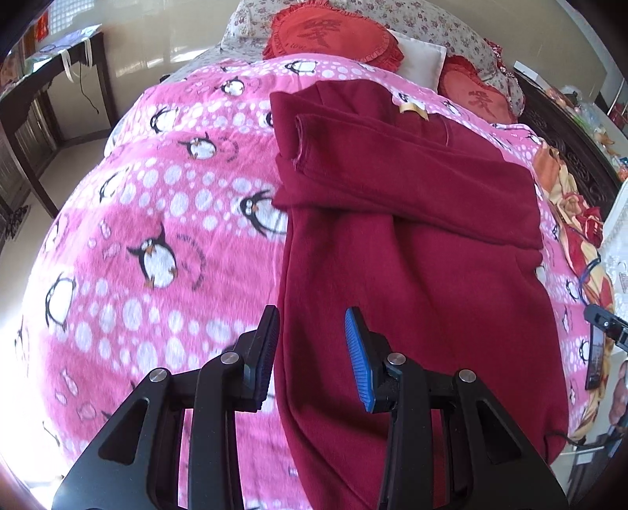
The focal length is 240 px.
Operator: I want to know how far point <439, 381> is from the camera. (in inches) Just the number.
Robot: 2.8
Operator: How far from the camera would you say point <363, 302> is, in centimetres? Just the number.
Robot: 18.3
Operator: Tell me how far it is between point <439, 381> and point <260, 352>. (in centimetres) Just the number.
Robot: 6.7
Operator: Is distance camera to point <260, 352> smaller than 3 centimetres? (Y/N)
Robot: N
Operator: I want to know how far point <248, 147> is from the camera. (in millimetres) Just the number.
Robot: 250
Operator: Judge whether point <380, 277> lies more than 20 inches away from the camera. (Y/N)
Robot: N
